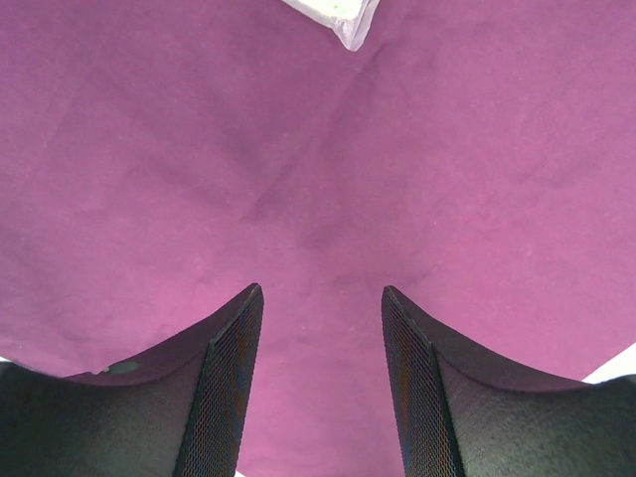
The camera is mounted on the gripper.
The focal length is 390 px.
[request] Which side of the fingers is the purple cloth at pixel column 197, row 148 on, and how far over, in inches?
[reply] Left 2.9 inches.
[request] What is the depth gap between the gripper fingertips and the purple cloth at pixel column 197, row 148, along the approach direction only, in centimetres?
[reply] 10.3 centimetres.
